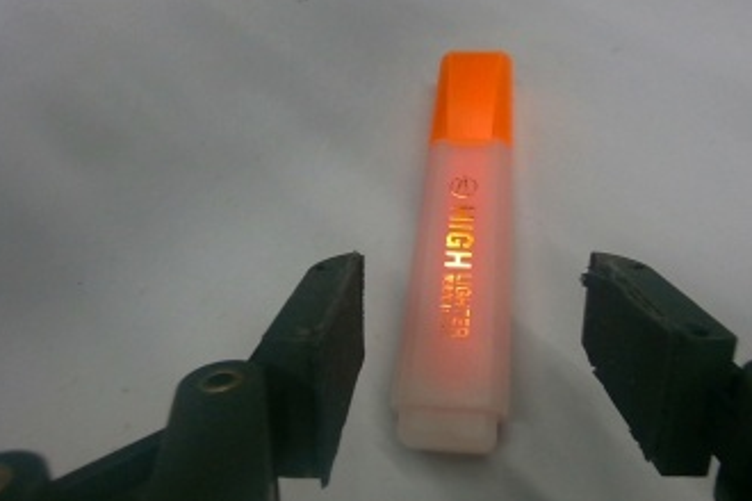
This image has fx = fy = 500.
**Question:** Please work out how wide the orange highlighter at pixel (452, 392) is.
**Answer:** 2 cm.

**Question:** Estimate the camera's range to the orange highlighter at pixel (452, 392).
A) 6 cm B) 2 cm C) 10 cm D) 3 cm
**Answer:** C) 10 cm

